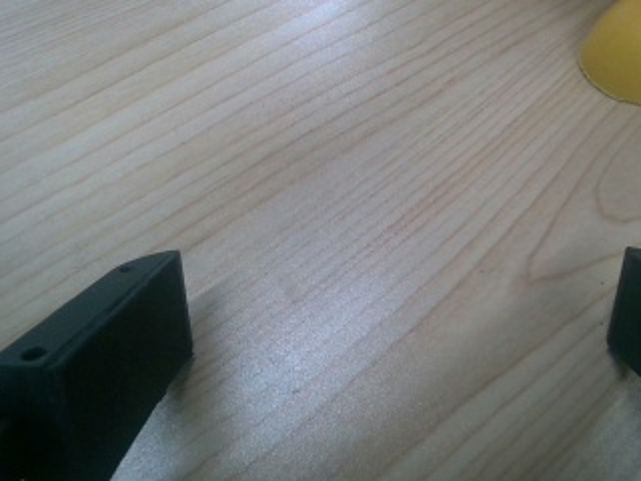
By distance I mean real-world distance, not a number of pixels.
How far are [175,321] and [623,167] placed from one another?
0.391 ft

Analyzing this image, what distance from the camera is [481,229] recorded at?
108mm

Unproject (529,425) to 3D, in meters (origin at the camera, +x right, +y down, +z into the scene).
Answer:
(0.044, 0.039, 0.088)

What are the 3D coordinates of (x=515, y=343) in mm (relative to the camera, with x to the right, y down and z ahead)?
(44, 23, 95)

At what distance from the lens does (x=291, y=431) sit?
0.09m

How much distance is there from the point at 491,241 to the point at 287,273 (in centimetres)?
5.2

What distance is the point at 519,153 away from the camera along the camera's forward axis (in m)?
0.12

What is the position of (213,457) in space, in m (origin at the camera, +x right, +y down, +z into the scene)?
(-0.022, 0.045, 0.090)

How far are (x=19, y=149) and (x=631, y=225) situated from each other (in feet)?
0.55

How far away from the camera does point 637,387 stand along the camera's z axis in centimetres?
8.9

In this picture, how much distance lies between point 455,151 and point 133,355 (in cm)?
9.3

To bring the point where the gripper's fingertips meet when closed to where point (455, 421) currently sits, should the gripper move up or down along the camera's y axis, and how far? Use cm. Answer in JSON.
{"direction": "down", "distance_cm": 3.2}

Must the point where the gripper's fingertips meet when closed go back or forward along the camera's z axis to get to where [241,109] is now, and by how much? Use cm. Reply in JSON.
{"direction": "forward", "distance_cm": 1.8}

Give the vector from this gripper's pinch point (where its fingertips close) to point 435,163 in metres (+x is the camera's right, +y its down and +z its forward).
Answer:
(0.013, -0.028, 0.006)

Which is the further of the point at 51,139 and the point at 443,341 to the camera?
the point at 51,139

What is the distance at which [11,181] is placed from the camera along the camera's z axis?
124mm

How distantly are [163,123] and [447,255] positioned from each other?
0.09m

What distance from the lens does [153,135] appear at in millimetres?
128

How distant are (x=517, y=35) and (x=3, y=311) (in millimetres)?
165

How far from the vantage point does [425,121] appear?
124mm

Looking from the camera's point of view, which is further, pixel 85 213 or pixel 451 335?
pixel 85 213

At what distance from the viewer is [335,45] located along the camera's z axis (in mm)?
139

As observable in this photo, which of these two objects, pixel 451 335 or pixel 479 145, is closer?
pixel 451 335

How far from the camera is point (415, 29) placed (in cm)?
14.0

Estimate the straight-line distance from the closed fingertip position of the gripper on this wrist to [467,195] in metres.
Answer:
0.03
